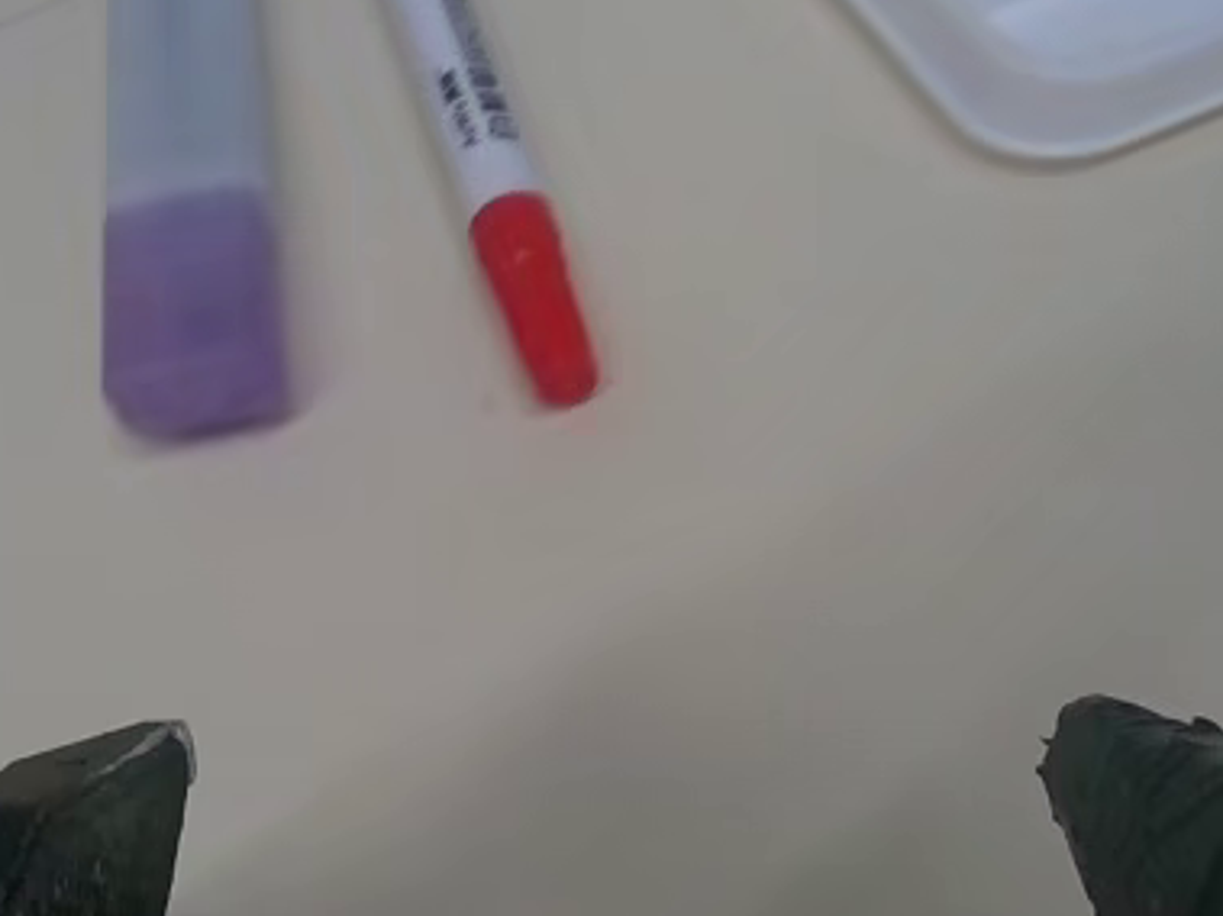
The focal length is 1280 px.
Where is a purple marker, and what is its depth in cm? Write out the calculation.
Position in the image: (192, 272)
Edges: (107, 178), (271, 165)
Apparent span = √((271 − 107)² + (178 − 165)²) = 165 px
Real span ≈ 2.6 cm
Depth = focal length × real span / apparent span = 1280 × 2.6 / 165 = 20.2 cm
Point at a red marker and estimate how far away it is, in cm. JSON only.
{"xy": [514, 237], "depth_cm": 18.9}
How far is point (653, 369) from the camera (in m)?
0.189
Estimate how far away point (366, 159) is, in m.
0.215
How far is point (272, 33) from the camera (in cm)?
23.3
